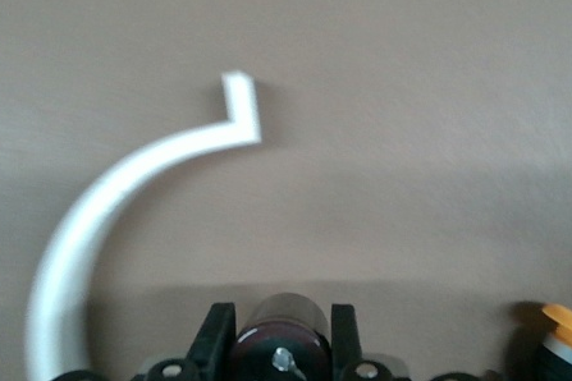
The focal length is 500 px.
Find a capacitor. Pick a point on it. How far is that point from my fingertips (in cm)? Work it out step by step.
Where the fingertips would meet: pixel (281, 351), depth ≈ 16.4 cm
Capacitor: pixel (278, 362), depth ≈ 12.7 cm
Ahead = object depth - fingertip depth = 12.7 - 16.4 = -3.7 cm
Right of the fingertips ≈ 0.2 cm
Down from the fingertips ≈ -1.1 cm
Distance = √(ahead² + right² + down²) = √((-3.7)² + 0.2² + (-1.1)²) = 3.9 cm
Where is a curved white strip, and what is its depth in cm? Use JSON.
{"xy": [54, 340], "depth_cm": 17.4}
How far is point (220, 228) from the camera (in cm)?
20.0
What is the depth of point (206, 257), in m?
0.199
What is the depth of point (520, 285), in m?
0.212
